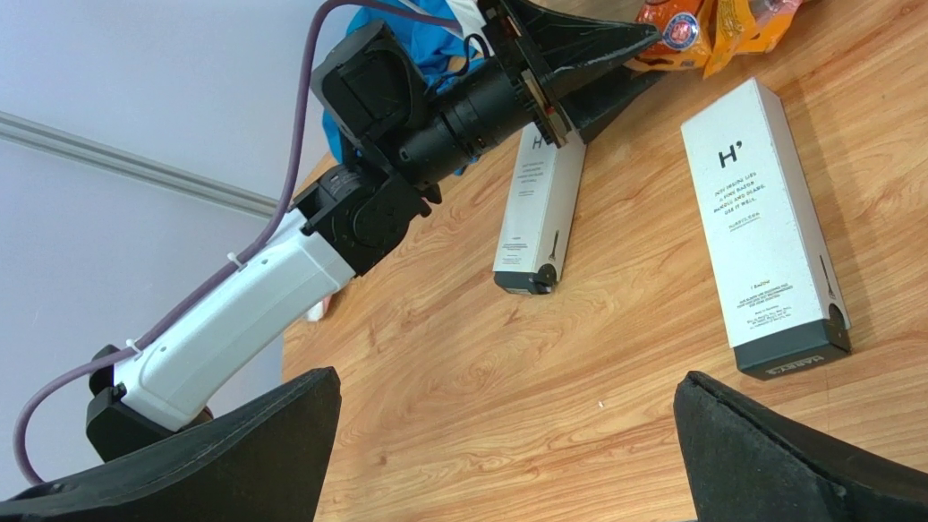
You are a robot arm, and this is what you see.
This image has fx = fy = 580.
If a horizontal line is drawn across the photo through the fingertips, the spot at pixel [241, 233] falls above it.
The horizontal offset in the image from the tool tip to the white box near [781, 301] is 6 inches to the right.
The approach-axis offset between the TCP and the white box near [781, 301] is 5 inches.
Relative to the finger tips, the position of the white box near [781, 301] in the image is higher.
